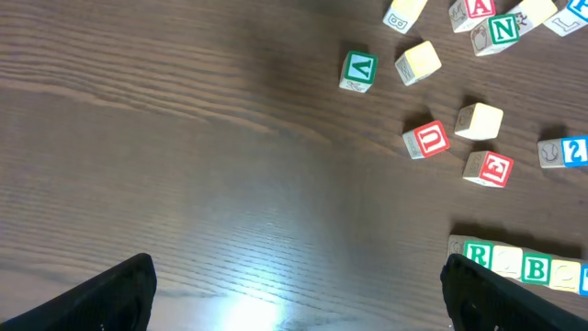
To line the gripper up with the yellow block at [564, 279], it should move 0.270 m right and 0.161 m down.
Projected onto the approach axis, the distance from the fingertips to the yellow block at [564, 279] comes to 0.146 m.
